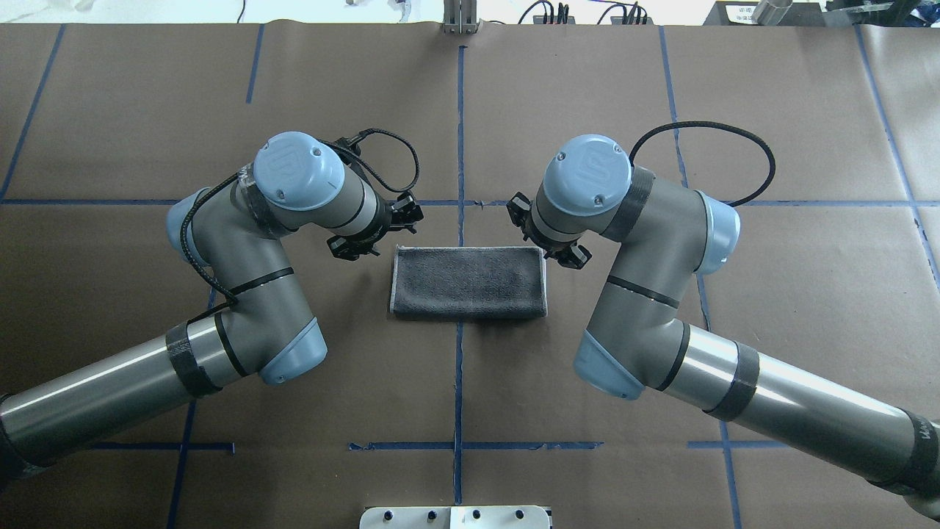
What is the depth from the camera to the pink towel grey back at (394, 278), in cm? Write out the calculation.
True size ≈ 11.8 cm
Edge pixels: (392, 312), (395, 244)
Size in the image = √((395 − 392)² + (312 − 244)²) = 68 px
Focal length ≈ 510 px
Depth = focal length × true size / size in the image = 510 × 11.8 / 68 = 88.5 cm
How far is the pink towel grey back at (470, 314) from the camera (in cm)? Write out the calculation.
True size ≈ 24.8 cm
Edge pixels: (392, 312), (547, 317)
Size in the image = √((547 − 392)² + (317 − 312)²) = 155 px
Depth = focal length × true size / size in the image = 510 × 24.8 / 155 = 81.6 cm
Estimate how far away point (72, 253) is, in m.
0.857
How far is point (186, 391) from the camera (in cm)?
51.4
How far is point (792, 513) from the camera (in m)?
0.731
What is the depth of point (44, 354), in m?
0.792
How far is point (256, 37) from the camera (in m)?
1.022
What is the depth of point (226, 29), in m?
1.031
